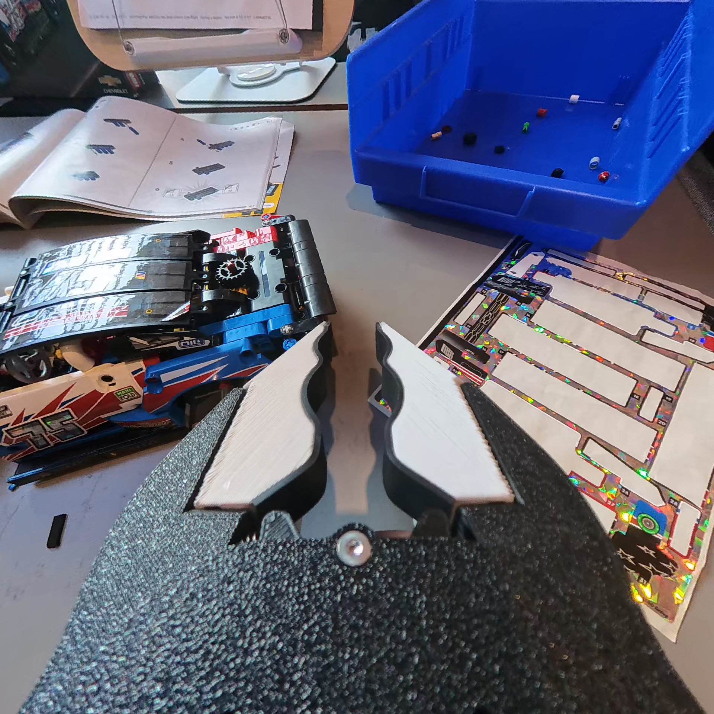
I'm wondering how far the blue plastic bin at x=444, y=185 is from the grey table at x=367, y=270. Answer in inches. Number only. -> 3.3
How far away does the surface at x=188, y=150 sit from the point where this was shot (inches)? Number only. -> 14.2
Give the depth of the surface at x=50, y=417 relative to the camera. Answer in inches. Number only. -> 6.1
